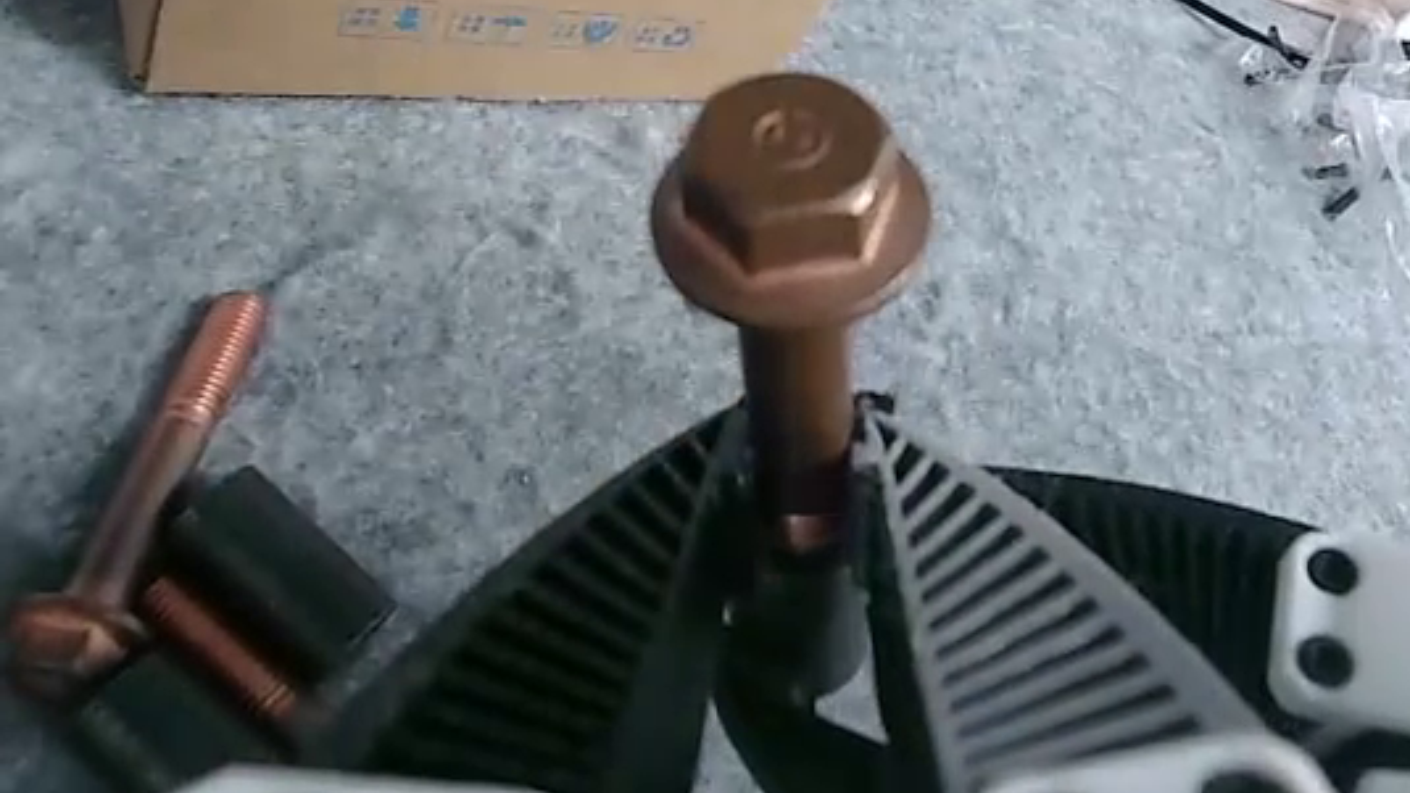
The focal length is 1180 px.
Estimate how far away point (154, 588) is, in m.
0.182
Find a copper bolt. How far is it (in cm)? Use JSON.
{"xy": [177, 617], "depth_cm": 18.1}
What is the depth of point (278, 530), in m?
0.189
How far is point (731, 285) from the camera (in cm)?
8.7
